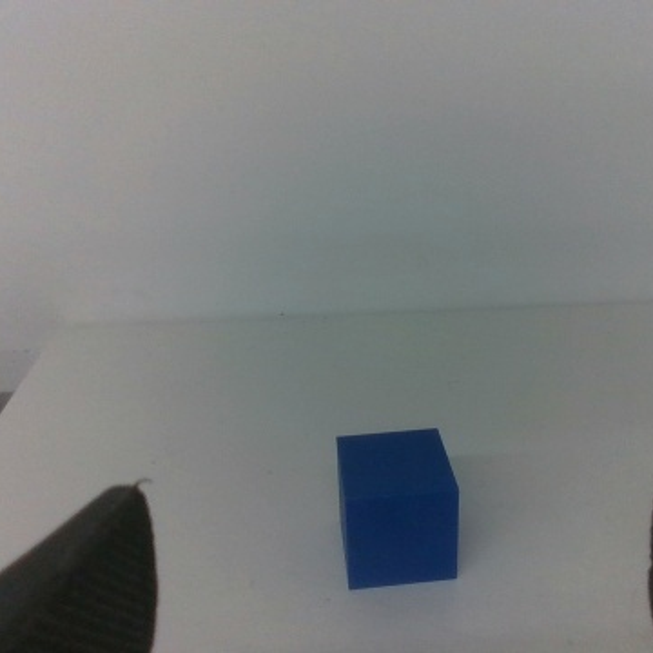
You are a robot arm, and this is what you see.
How wide is the blue cube seen at (x=398, y=479) where the fingers would close on it (cm)? Just the number.
5.0
